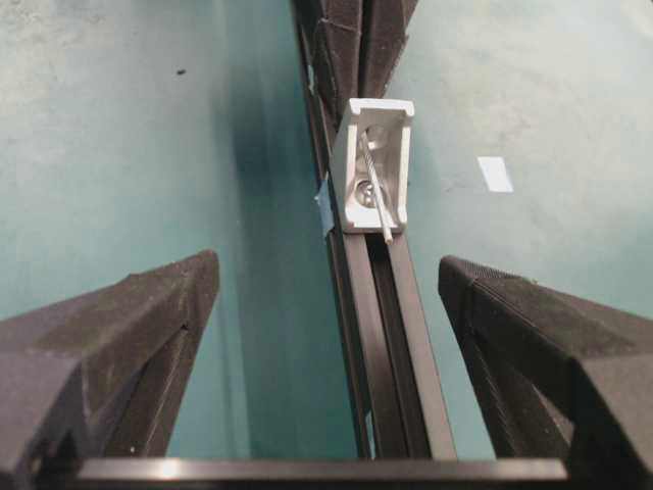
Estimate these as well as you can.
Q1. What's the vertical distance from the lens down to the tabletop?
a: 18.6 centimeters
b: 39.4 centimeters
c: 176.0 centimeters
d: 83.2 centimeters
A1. a: 18.6 centimeters

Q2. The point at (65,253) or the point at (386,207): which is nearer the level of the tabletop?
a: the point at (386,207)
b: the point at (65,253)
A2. b: the point at (65,253)

